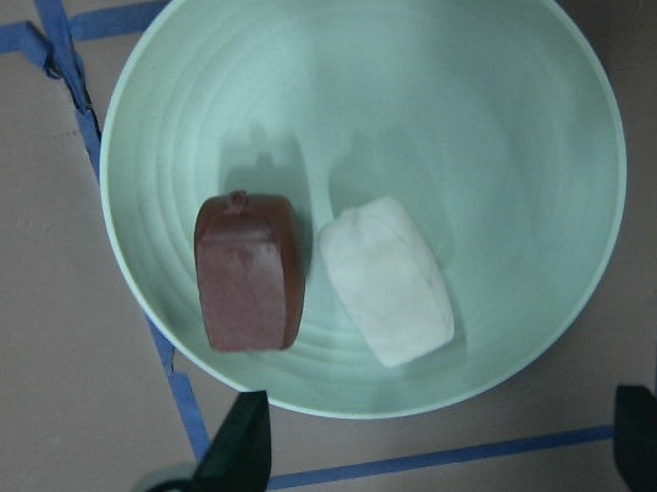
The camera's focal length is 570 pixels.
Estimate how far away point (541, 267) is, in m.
0.25
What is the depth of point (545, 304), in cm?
24.5
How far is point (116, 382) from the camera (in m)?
0.27
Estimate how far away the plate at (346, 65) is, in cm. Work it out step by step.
Physical size ≈ 19.2 cm
Edge pixels: (101, 170), (624, 170)
Size in pixels = 624 - 101 = 523 px
Distance = focal length * physical size / size in pixels = 570 * 19.2 / 523 = 20.9 cm
